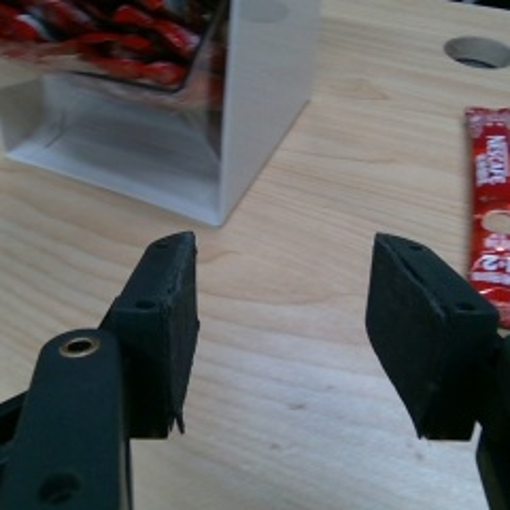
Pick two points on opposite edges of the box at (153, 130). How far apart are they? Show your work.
Physical span ~ 16.8 cm
Edge pixels: (24, 162), (309, 92)
Apparent span = sqrt((309 - 24)**2 + (162 - 92)**2) = 293 px
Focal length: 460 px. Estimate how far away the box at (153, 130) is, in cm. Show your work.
Distance from the camera = focal length * physical span / apparent span = 460 * 16.8 / 293 = 26.4 cm
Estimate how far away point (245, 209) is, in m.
0.227
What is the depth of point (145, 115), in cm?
27.6
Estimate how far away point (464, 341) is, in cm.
7.3
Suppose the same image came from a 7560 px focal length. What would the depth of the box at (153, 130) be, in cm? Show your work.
Distance from the camera = focal length * physical span / apparent span = 7560 * 16.8 / 293 = 433.5 cm
